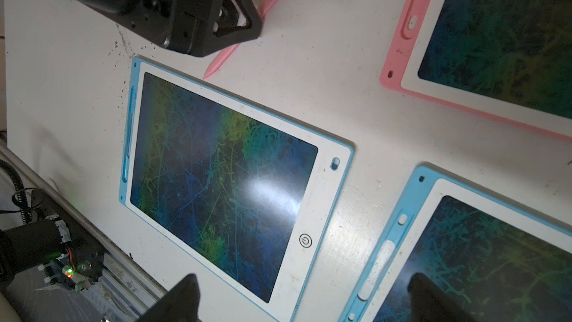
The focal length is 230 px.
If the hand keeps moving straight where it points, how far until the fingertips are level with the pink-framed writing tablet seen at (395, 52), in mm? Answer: That'd be 121 millimetres.
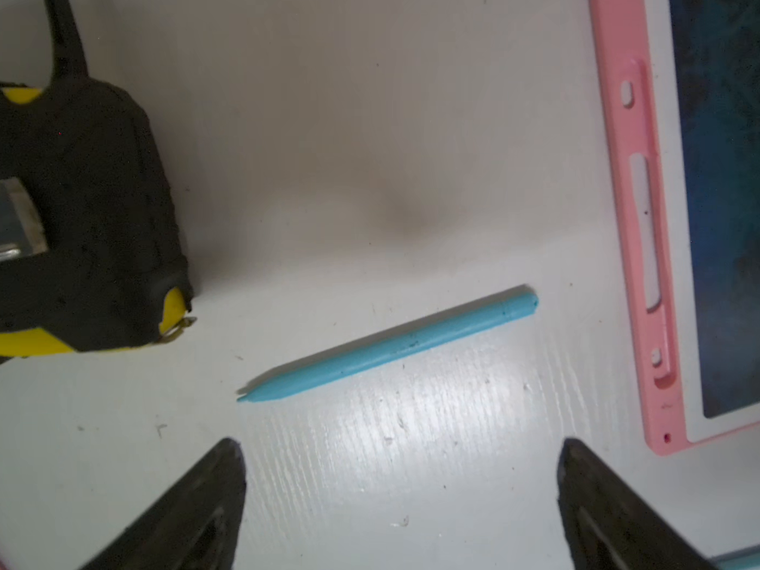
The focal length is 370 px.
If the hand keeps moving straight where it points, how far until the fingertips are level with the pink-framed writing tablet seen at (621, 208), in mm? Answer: That'd be 70 millimetres.
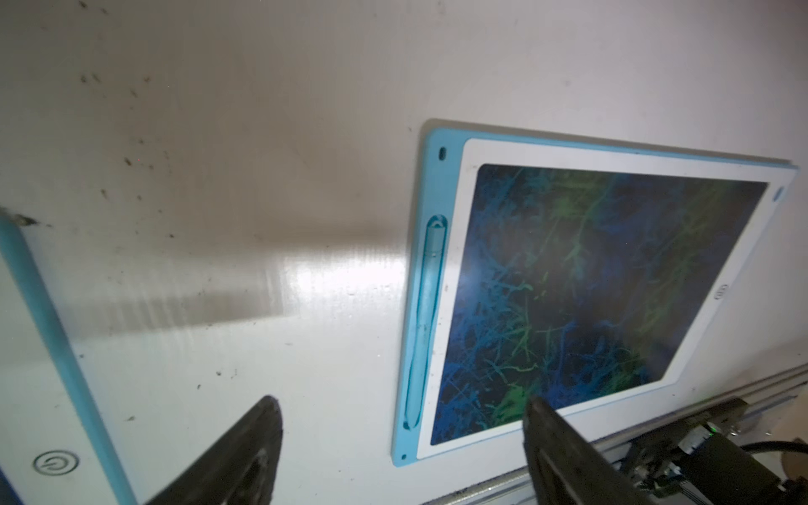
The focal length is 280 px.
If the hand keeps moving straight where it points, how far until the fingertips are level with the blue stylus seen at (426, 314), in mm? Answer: That'd be 49 millimetres.
